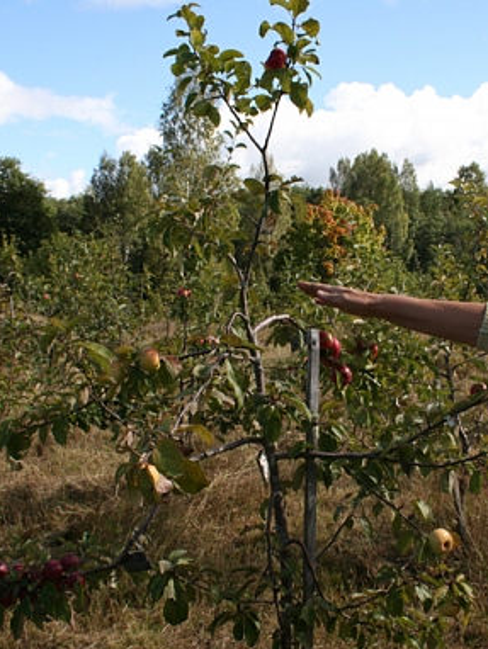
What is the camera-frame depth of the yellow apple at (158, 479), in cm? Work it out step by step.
Opposite edges: (141, 466), (171, 492)
True size across the view ≈ 5.9 cm
Size in pixels = √((171 − 141)² + (492 − 466)²) = 40 px
Focal length ≈ 730 px
Distance = focal length × true size ÷ size in pixels = 730 × 5.9 ÷ 40 = 107.7 cm
